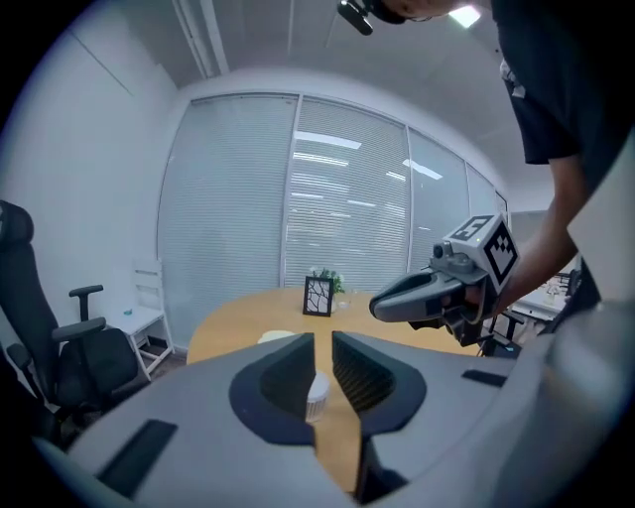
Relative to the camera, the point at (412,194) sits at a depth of 48.1 inches.
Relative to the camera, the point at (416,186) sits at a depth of 48.5 inches.
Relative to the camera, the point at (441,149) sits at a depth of 50.8 inches.
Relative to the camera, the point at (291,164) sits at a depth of 40.1 inches.
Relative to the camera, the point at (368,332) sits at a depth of 18.1 inches.
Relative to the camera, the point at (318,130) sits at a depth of 40.8 inches.
